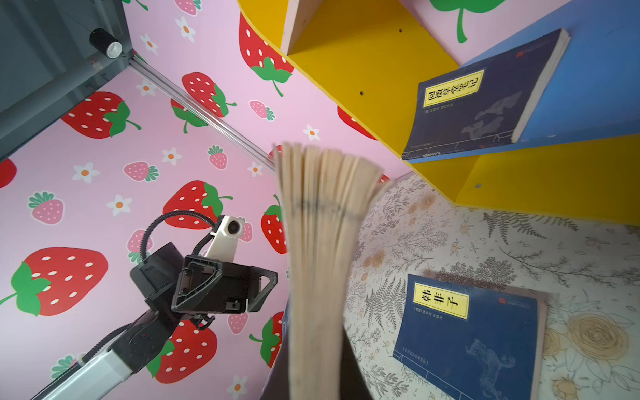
Q: Tell me the distance between the point at (219,156) and the point at (454,213). Answer in m. Roughly is fine. Just the number.
A: 0.81
Q: Please report the distance between the lens and the point at (574,221). Answer in m. Roughly is fine. Just the number.
A: 0.29
Q: What's the range from the camera to the point at (463,247), in m? Roughly is fine. Just the number.
A: 0.39
Q: The point at (560,363) is how far from the camera, in m? Roughly is fine. Just the number.
A: 0.23
Q: Compute the depth of the point at (433,82) in camera coordinates. Answer in m. Roughly is fine. Just the number.
A: 0.38
